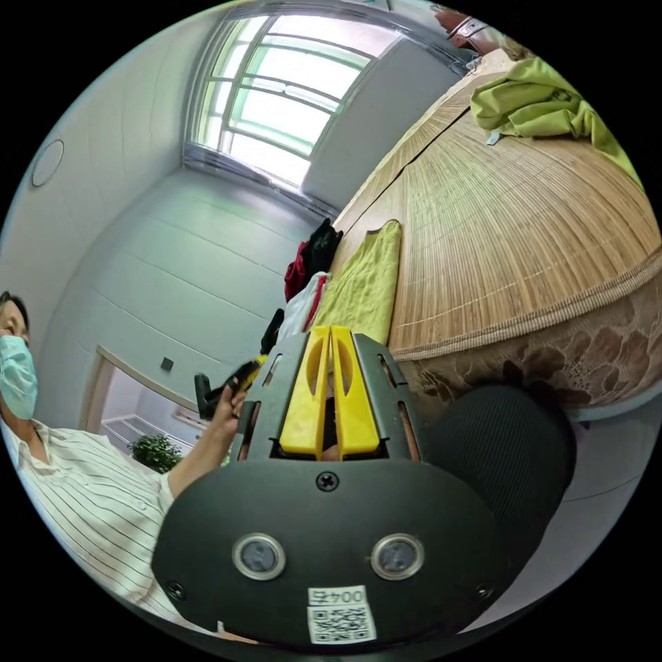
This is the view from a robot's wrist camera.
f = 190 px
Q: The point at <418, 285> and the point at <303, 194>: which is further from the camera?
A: point at <303, 194>
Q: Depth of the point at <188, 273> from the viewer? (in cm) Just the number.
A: 187.2
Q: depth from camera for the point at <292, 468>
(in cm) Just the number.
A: 4.8
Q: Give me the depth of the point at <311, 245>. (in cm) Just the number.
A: 114.4
